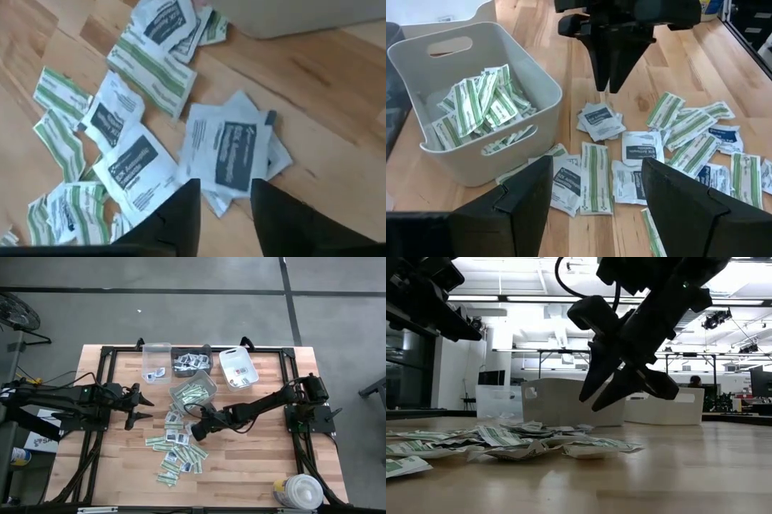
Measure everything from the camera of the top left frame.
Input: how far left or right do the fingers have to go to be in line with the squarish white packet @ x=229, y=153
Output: The TCP must translate sideways to align with the squarish white packet @ x=229, y=153, by 0.4 cm right.
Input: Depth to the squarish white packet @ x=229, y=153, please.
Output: The z-distance from the camera to the squarish white packet @ x=229, y=153 is 14.9 cm.
